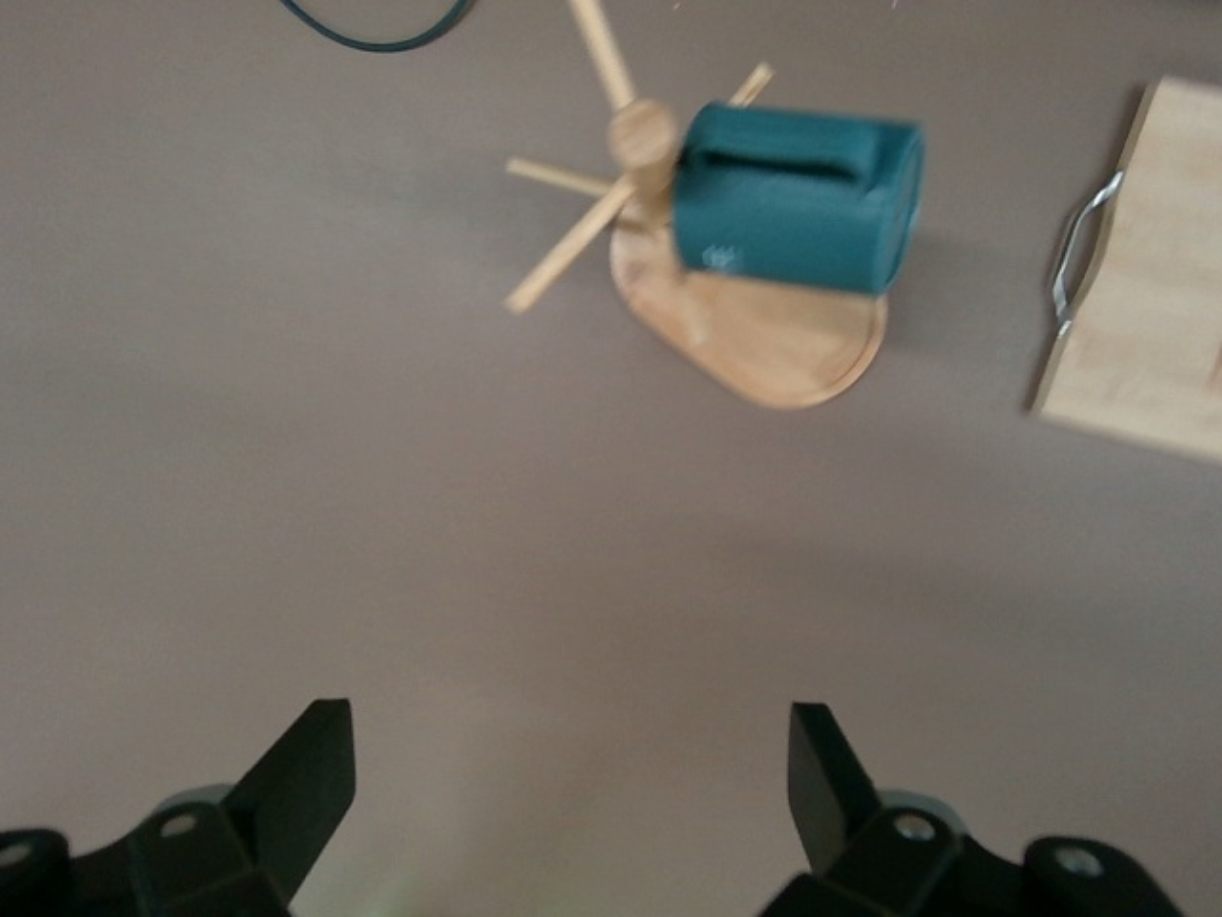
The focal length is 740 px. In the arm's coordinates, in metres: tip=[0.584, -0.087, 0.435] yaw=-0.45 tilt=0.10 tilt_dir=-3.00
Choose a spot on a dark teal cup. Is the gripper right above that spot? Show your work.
Dark teal cup: pixel (802, 197)
Where the gripper would land: (649, 465)
Gap right in the image ≈ 0.079 m
Gap up in the image ≈ 0.153 m
Image right, in the arm's axes = (cos(yaw), sin(yaw)) = (cos(-0.45), sin(-0.45)) = (0.900, -0.435)
Image up, in the arm's axes = (-sin(yaw), cos(yaw)) = (0.435, 0.900)
Move = gap right × image right + gap up × image up = 0.079 × (0.900, -0.435) + 0.153 × (0.435, 0.900) = (0.138, 0.103) m
New position = tip + move = (0.584, -0.087) + (0.138, 0.103) = (0.722, 0.016) m
Length of the move = √(0.138² + 0.103²) = 0.172 m
Lined up (within 0.02 m)? 0.172 ≥ 0.02, so no
